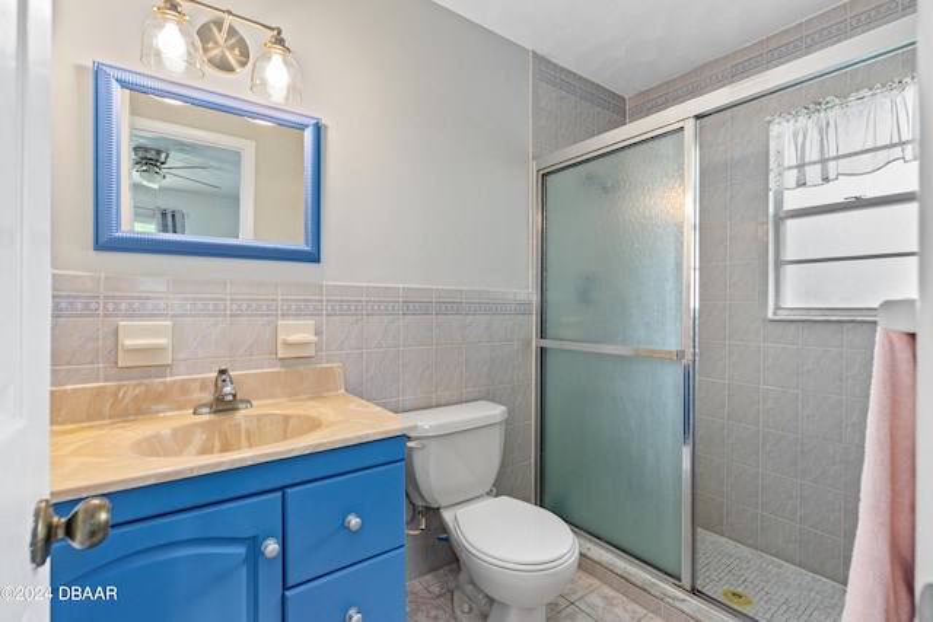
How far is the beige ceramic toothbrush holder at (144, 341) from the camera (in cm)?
126.8
